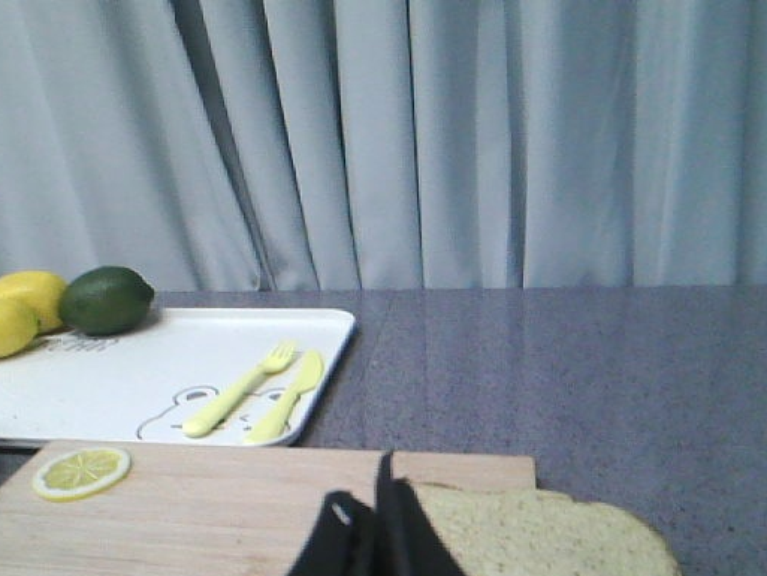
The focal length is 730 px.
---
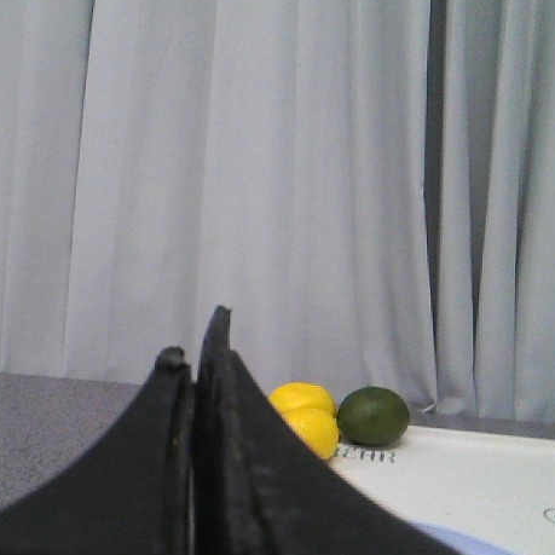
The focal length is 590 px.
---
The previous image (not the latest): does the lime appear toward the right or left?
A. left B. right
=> A
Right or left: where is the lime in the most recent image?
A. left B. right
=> B
